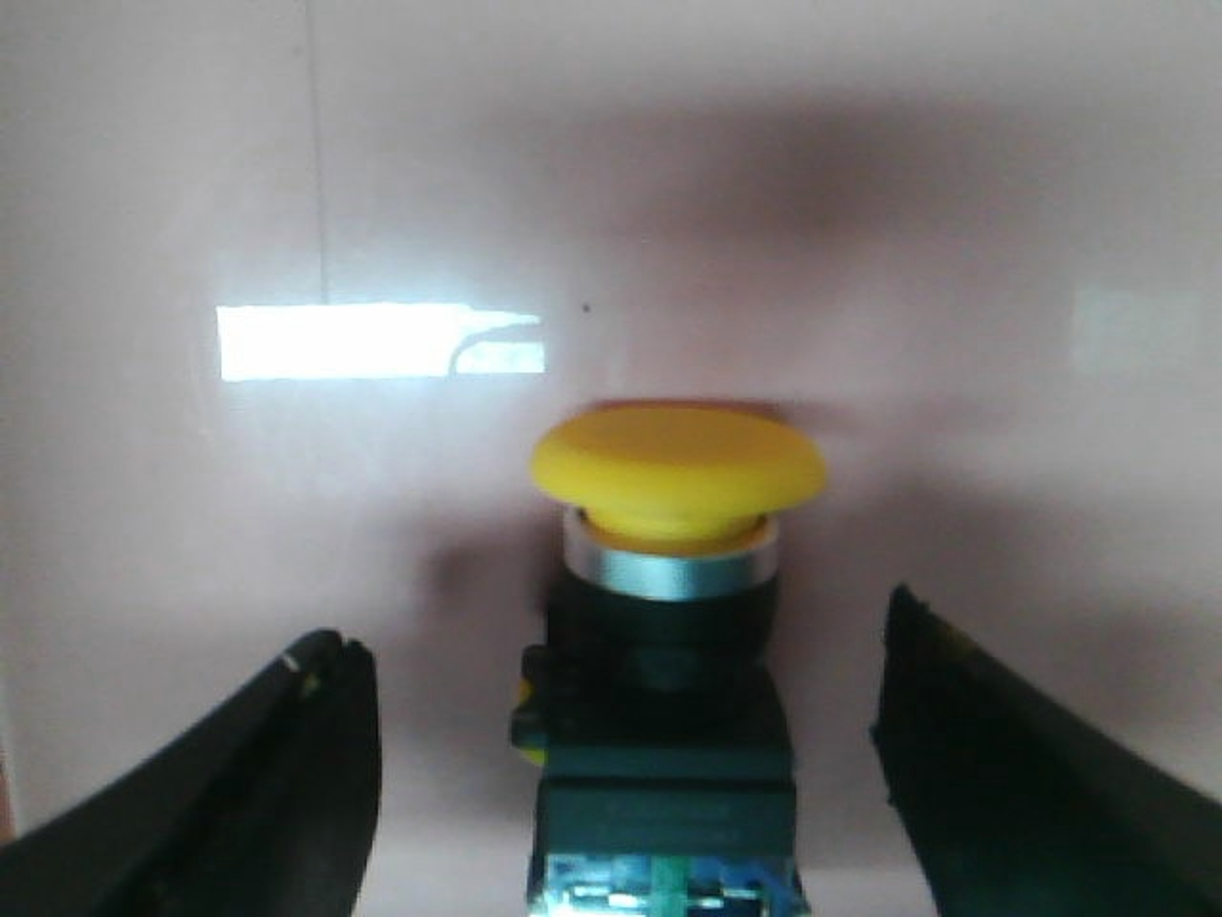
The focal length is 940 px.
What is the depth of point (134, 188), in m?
0.138
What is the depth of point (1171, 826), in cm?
6.9
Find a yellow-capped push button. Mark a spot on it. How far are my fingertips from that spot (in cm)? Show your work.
Where the fingertips would meet: at (629, 694), depth ≈ 11.7 cm
Yellow-capped push button: at (669, 478), depth ≈ 11.3 cm
Forward = object depth - fingertip depth = 11.3 - 11.7 = -0.4 cm
Right of the fingertips ≈ 0.5 cm
Down from the fingertips ≈ -2.7 cm
Straight-line distance = sqrt(forward^2 + right^2 + down^2) = sqrt((-0.4)^2 + 0.5^2 + (-2.7)^2) = 2.8 cm
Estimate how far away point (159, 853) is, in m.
0.069
